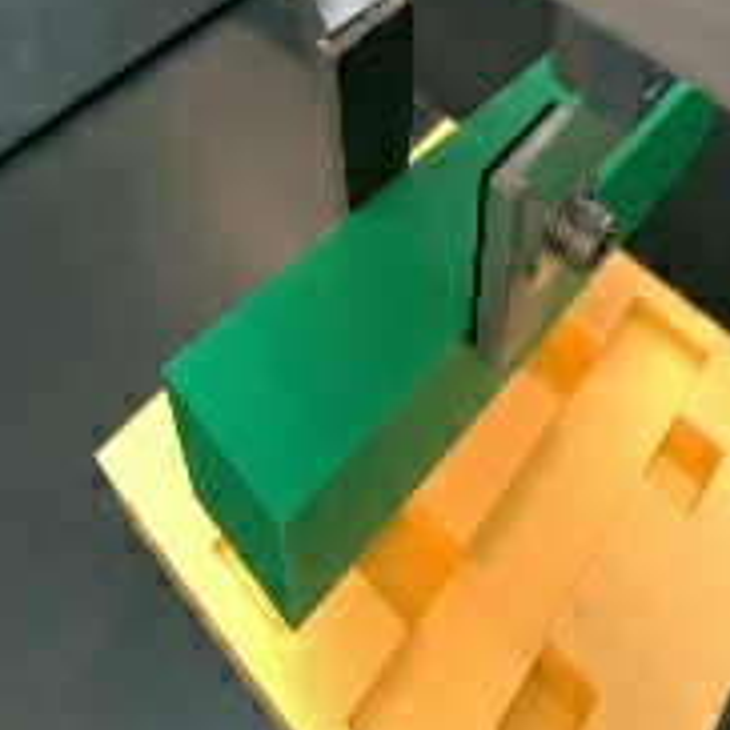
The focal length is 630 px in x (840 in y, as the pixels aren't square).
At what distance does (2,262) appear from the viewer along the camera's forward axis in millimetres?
384

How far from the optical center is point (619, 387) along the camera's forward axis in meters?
0.285

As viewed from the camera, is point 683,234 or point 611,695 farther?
point 683,234

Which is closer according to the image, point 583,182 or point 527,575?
point 583,182

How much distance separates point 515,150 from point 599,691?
0.554ft

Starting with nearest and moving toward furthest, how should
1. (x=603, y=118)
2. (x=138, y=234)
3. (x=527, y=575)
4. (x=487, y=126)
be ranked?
1. (x=603, y=118)
2. (x=487, y=126)
3. (x=527, y=575)
4. (x=138, y=234)

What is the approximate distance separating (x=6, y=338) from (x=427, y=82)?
294 millimetres

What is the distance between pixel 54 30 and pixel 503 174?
0.428m

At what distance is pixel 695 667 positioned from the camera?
0.712 ft

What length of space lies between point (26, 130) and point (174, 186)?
0.346 ft

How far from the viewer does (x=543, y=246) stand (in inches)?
4.26

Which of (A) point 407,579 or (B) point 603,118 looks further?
(A) point 407,579

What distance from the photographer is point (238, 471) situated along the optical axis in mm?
113

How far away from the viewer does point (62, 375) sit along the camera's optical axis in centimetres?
34.6

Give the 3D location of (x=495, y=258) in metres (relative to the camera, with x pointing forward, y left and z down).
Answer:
(0.112, -0.023, -0.014)

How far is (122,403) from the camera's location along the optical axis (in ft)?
1.109

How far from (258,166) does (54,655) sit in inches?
9.80

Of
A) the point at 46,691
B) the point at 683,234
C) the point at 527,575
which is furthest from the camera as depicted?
the point at 683,234

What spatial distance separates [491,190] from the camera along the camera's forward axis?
4.17 inches

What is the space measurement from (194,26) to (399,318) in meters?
0.428

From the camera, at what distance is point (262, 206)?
403 millimetres

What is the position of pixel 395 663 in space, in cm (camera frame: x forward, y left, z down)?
(23.1, -1.1, 8.4)

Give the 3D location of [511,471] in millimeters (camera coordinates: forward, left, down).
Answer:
(255, -61, 33)
